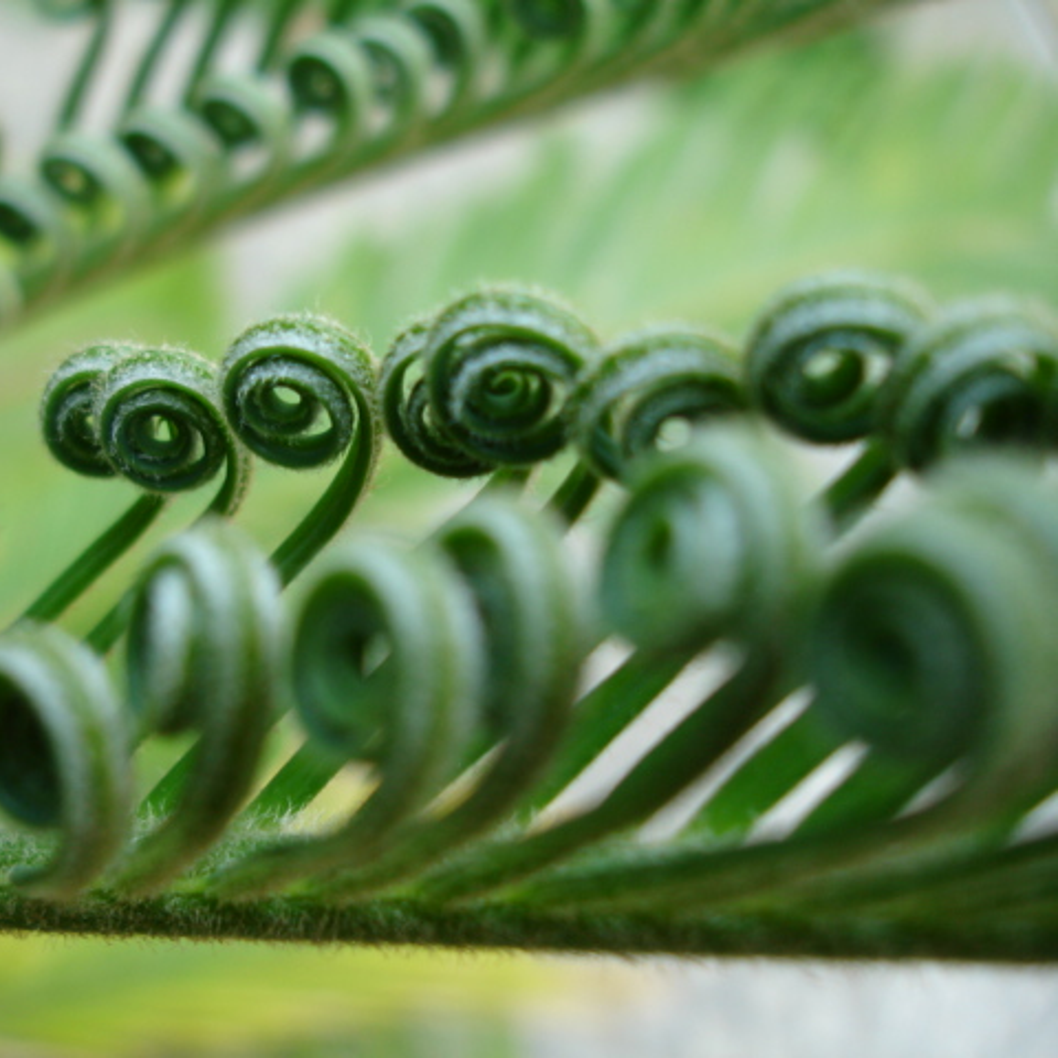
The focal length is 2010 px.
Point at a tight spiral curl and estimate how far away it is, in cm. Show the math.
Pixel: (305, 415)
Edges: (287, 316), (329, 538)
Apparent span = √((329 - 287)² + (538 - 316)²) = 226 px
Actual span ≈ 1.4 cm
Distance = focal length × actual span / apparent span = 2010 × 1.4 / 226 = 12.5 cm
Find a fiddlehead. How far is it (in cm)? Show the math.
Pixel: (679, 600)
Edges: (481, 891), (772, 455)
Apparent span = √((772 - 481)² + (891 - 455)²) = 524 px
Actual span ≈ 2.6 cm
Distance = focal length × actual span / apparent span = 2010 × 2.6 / 524 = 10.0 cm
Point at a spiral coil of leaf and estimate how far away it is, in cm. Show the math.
Pixel: (135, 446)
Edges: (95, 644), (164, 347)
Apparent span = √((164 - 95)² + (644 - 347)²) = 305 px
Actual span ≈ 2.0 cm
Distance = focal length × actual span / apparent span = 2010 × 2.0 / 305 = 13.2 cm
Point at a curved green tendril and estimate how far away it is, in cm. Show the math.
Pixel: (201, 688)
Edges: (170, 878), (219, 525)
Apparent span = √((219 - 170)² + (878 - 525)²) = 356 px
Actual span ≈ 1.9 cm
Distance = focal length × actual span / apparent span = 2010 × 1.9 / 356 = 10.7 cm
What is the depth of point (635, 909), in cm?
11.6
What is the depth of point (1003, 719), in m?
0.09
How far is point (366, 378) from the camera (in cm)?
12.6
